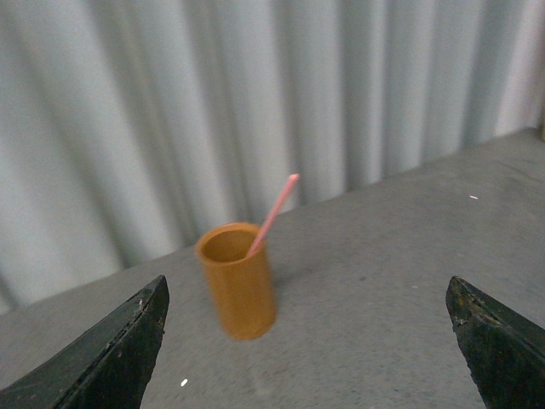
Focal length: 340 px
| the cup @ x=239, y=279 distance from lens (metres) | 0.379 |
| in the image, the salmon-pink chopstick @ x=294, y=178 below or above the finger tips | above |
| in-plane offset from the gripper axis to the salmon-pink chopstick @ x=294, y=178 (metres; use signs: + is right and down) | (0.013, 0.078) |
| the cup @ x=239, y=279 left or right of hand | left |
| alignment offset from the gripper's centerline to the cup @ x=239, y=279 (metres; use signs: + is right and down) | (-0.046, 0.188) |
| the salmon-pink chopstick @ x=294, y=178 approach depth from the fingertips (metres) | 0.242 |
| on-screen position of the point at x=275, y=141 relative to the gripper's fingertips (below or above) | above |
